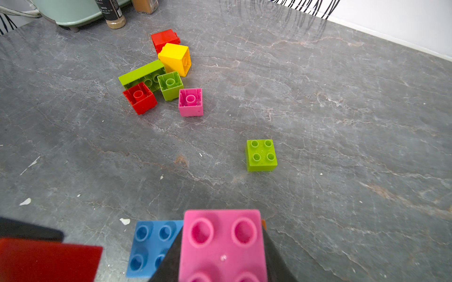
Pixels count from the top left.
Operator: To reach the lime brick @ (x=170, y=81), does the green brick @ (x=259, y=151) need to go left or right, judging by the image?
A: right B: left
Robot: B
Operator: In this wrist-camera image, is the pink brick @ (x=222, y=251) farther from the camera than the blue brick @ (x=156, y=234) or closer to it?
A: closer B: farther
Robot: A
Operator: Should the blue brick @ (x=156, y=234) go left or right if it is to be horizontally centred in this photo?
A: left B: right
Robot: B
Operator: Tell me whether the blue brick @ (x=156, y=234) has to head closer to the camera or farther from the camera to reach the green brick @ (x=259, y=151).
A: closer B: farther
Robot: B
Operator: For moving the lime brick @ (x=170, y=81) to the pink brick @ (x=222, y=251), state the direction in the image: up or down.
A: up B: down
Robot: B
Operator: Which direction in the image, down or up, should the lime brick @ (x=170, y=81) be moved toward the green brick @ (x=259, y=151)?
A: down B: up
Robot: A
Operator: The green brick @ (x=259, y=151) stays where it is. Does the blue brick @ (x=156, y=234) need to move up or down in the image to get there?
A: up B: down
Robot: A
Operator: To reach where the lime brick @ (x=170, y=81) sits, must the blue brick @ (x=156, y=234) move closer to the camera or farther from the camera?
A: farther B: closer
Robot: A
